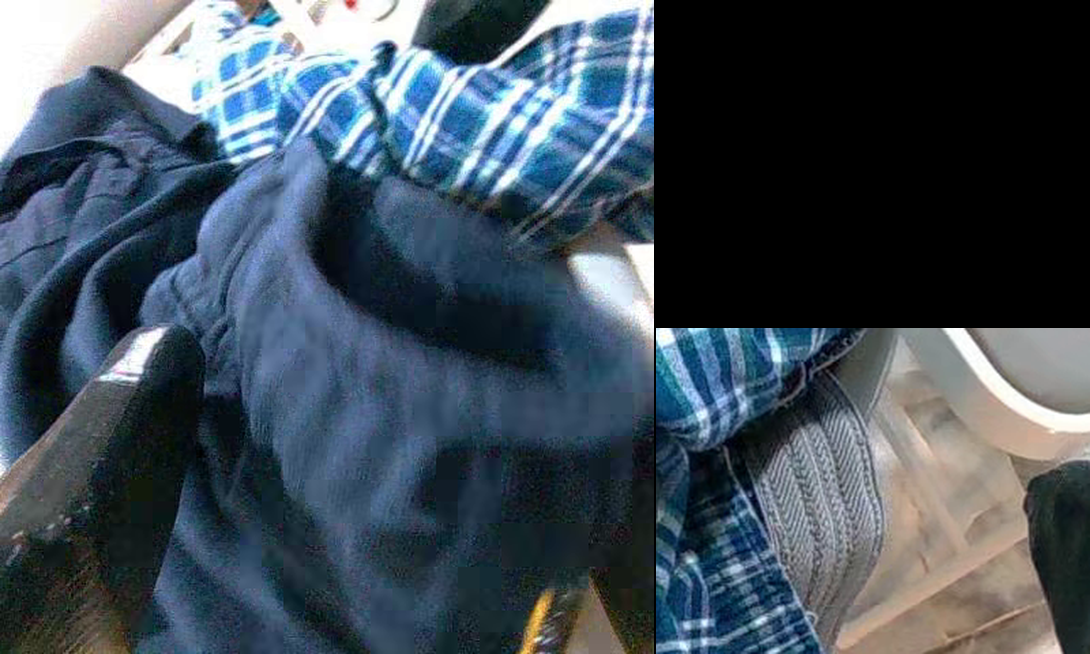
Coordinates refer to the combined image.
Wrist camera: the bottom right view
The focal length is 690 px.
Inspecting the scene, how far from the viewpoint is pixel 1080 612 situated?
9.3 centimetres

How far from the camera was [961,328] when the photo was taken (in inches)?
16.81

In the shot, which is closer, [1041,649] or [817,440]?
[817,440]

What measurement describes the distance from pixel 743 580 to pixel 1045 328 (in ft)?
1.180

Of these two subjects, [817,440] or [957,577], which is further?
[957,577]

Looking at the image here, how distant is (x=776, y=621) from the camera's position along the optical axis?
137 mm

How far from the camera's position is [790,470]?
155mm

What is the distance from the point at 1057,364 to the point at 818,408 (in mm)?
305

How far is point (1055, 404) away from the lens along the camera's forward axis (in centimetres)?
42.0

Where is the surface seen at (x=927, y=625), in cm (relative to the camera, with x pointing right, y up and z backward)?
(5.9, -15.2, -78.8)

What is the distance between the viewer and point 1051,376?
42.9 centimetres

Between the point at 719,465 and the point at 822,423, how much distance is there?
0.110 feet

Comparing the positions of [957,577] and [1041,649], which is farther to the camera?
[1041,649]

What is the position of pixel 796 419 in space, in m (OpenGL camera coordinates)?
(-0.018, 0.017, -0.159)

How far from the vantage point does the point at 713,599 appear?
0.435ft

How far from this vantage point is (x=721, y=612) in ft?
0.438

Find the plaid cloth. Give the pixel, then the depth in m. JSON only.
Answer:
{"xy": [700, 352], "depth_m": 0.098}

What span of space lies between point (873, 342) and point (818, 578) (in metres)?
0.070
